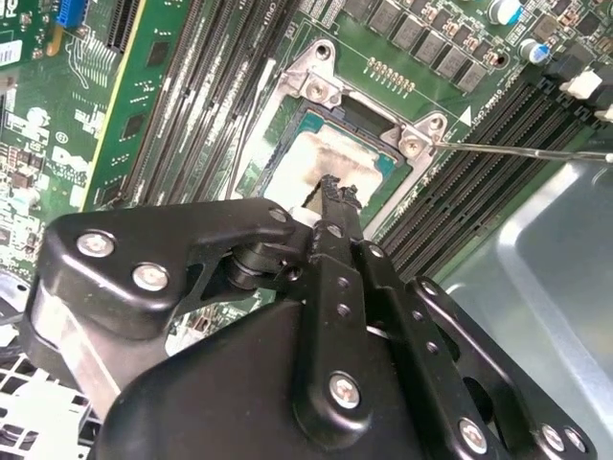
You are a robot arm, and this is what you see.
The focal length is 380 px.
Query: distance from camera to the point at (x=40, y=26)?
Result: Along the camera's viewing axis, the point at (x=40, y=26) is 4.9 in out.
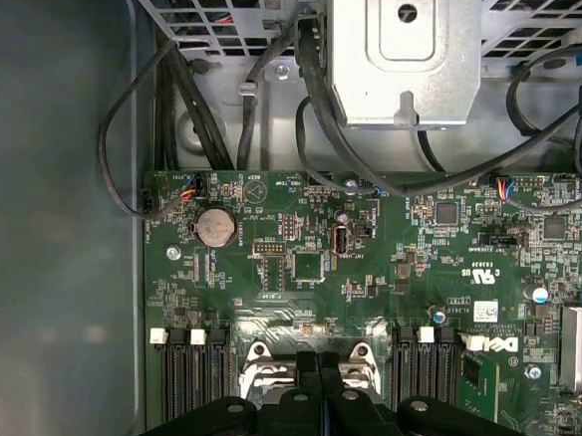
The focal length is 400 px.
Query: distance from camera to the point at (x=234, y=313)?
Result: Along the camera's viewing axis, the point at (x=234, y=313) is 8.4 in out.
